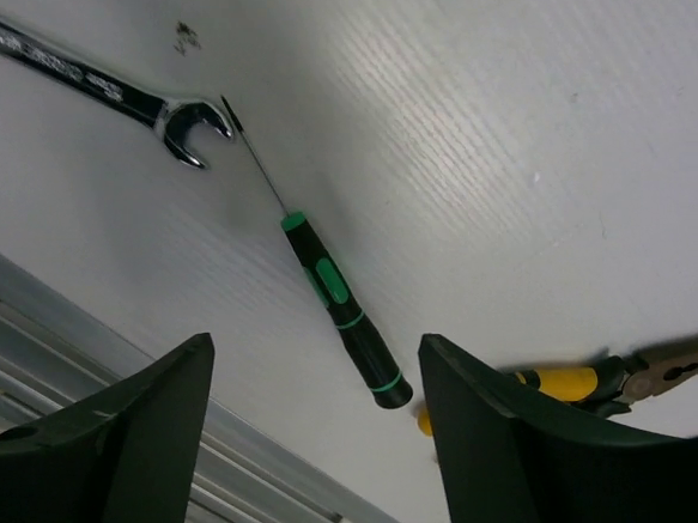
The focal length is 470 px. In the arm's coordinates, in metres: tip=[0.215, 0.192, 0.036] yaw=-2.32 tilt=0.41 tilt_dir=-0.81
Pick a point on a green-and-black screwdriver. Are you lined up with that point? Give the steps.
Green-and-black screwdriver: at (339, 303)
Going straight down, the gripper lands at: (312, 285)
Error right in the picture: about 0.010 m
Error up in the picture: about -0.008 m
Picture right, in the arm's axes = (cos(yaw), sin(yaw)) = (cos(-2.32), sin(-2.32)) = (-0.681, -0.732)
Picture up, in the arm's axes = (-sin(yaw), cos(yaw)) = (0.732, -0.681)
Move = error right * picture right + error up * picture up = 0.010 * (-0.681, -0.732) + (-0.008) * (0.732, -0.681) = (-0.013, -0.002) m
New position = tip + move = (0.215, 0.192) + (-0.013, -0.002) = (0.202, 0.190) m
Distance to move = sqrt((-0.013)^2 + (-0.002)^2) = 0.013 m
Lined up (within 0.02 m)? 0.013 < 0.02, so yes
